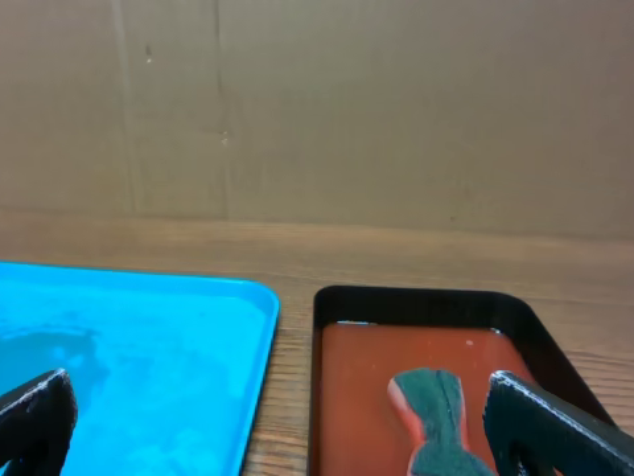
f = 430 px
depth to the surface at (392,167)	59.7 centimeters
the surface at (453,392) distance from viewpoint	30.7 centimeters
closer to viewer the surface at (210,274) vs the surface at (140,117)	the surface at (210,274)
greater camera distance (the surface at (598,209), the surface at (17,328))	the surface at (598,209)
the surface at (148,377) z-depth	33.9 centimeters
